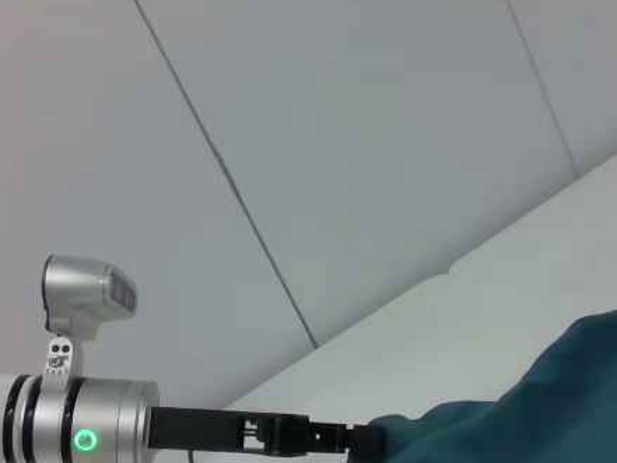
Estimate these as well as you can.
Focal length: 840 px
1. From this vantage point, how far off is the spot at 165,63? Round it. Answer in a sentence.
It's 0.83 metres away.
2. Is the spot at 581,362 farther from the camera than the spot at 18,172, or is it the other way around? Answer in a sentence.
The spot at 18,172 is farther.
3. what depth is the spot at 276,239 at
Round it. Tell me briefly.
Looks like 0.88 metres.
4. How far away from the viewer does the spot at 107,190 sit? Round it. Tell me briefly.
0.82 metres, roughly.
